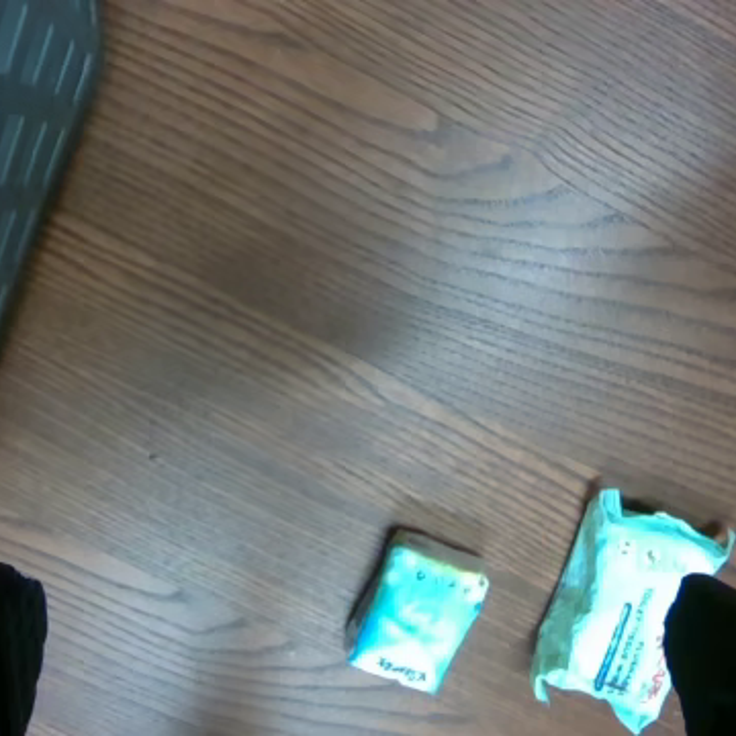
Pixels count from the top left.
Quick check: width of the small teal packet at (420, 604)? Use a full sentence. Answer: From the image, the width of the small teal packet at (420, 604) is estimated at 0.055 m.
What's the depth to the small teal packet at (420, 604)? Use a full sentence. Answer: The distance between the camera and the small teal packet at (420, 604) comes out to 0.338 m.
